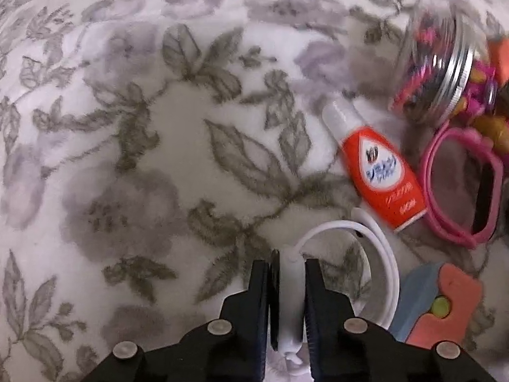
**Edge to edge, how wide is the white cap at pixel (342,118) (cm)? Return JSON.**
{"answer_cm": 1.9}

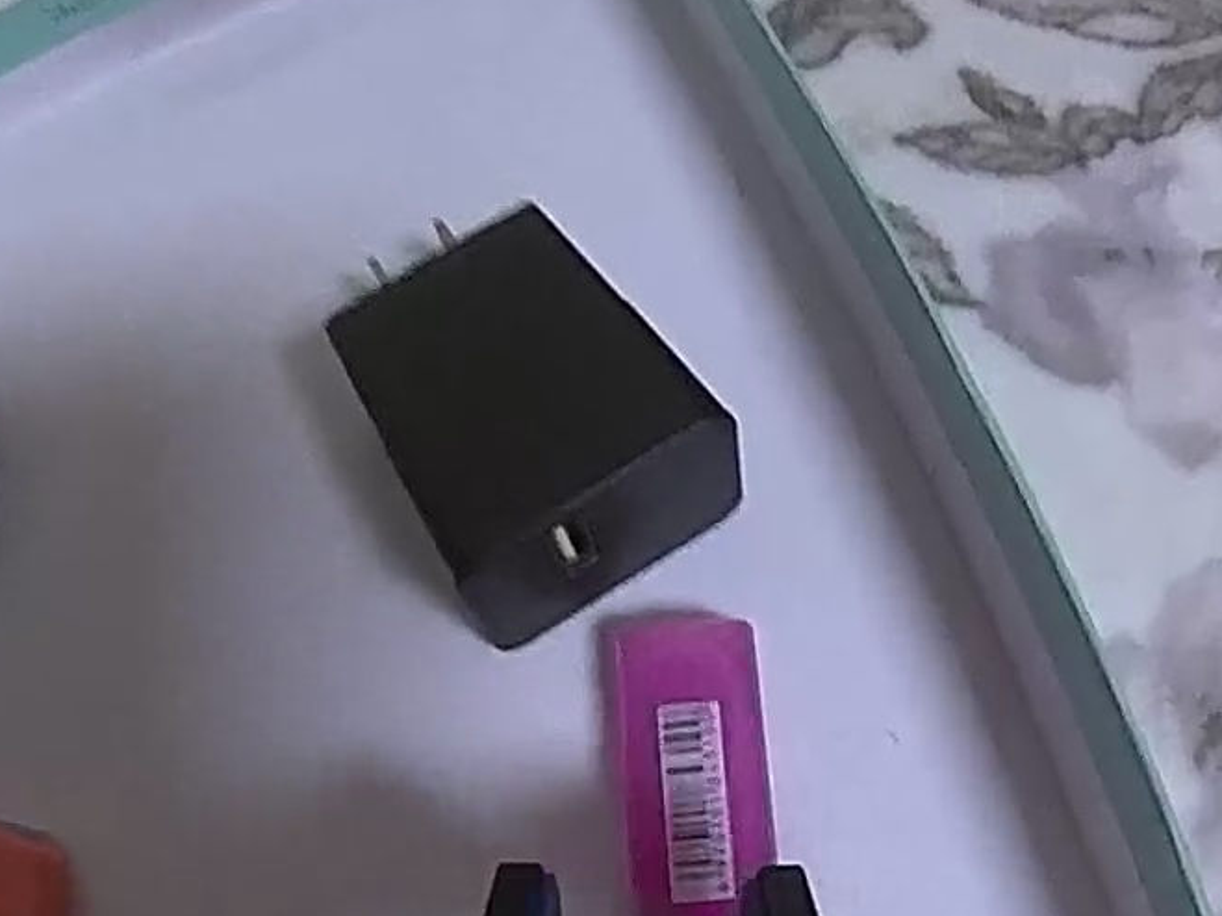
**Edge to edge, how wide is the black cube-shaped plug at pixel (557,451) (cm)? Return JSON.**
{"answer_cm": 4.0}

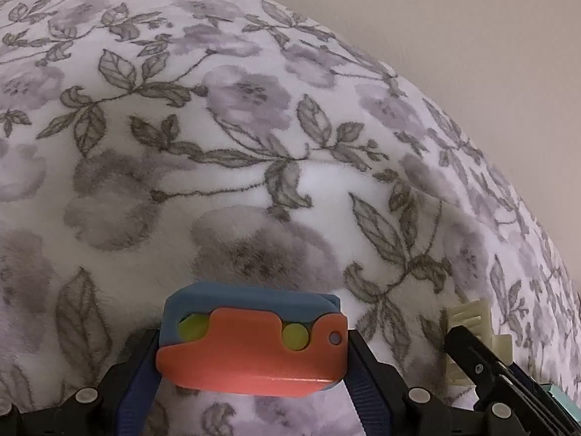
**Edge to edge, how wide is the orange-and-blue toy at pixel (224,337) (cm)? Return JSON.**
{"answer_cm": 4.1}

